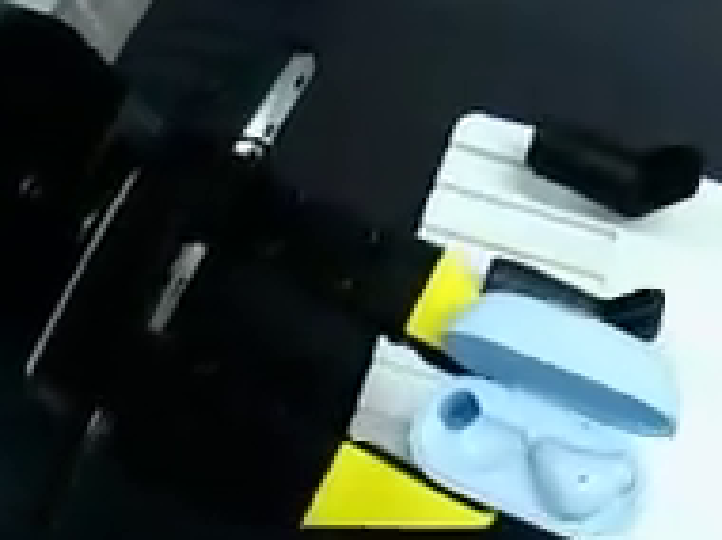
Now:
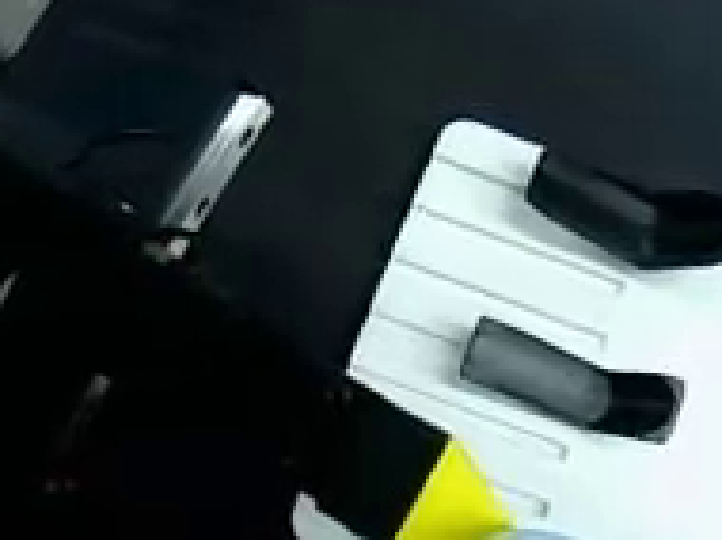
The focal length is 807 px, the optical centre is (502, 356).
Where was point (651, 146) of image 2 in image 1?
[632, 123]
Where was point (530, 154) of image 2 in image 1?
[527, 133]
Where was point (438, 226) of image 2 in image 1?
[457, 198]
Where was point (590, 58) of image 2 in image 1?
[577, 58]
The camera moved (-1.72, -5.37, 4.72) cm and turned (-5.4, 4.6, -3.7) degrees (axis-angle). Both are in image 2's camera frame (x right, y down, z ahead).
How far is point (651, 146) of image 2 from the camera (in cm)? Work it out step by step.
In image 1: (632, 123)
Lens distortion: too large to triangulate
Depth by eye ≈ 28.8 cm
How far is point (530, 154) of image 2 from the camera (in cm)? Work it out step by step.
In image 1: (527, 133)
Lens distortion: small
With the camera's turn undone = (527, 133) rotated by (5.4, -4.6, 3.7) degrees = (479, 49)
Parallax in y = 49 - 154 = -105 px
Pixels from centre = 49 - 356 = -307 px
Depth = (focal length * move down - pixels from centre * move ahead) / parallax = (807 * (-5.37) - (-307) * 4.72) / (-105) = (-4333.59 - (-1449.04)) / (-105) = -2884.55 / (-105) = 27.5 cm
